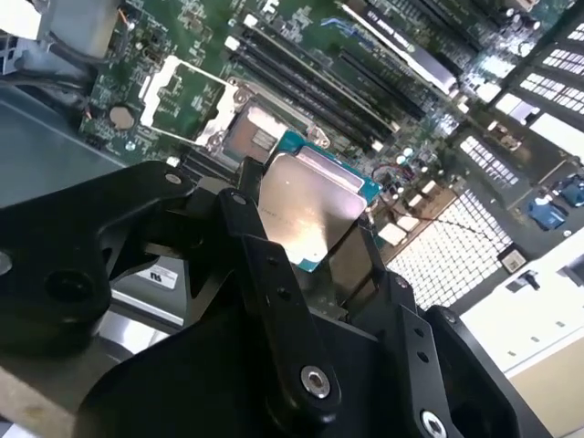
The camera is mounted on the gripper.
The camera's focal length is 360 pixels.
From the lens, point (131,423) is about 5.2 centimeters away.
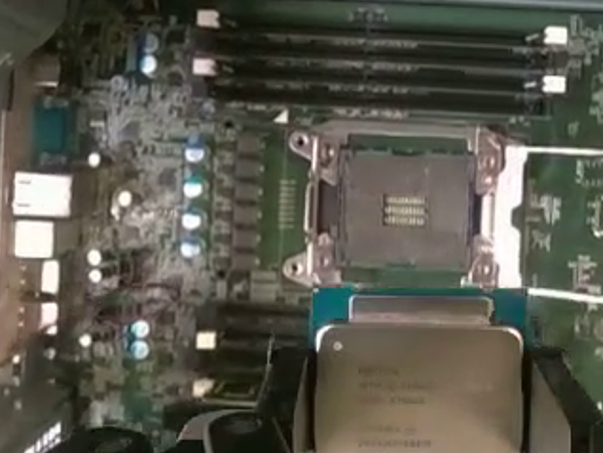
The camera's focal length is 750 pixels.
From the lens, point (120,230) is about 34.0 centimeters away.
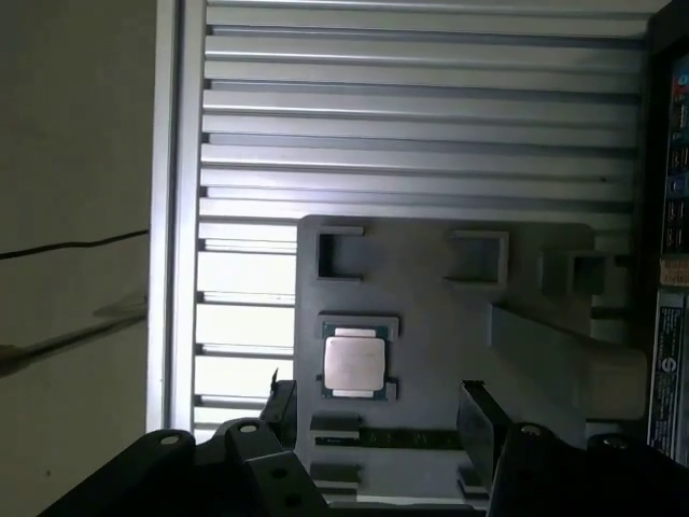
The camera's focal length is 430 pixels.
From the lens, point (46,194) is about 117.3 centimeters away.
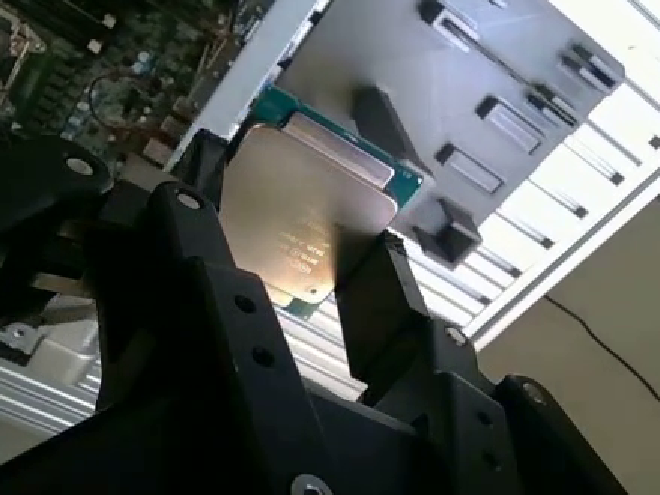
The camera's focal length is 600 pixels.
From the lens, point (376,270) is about 14.7 centimeters away.
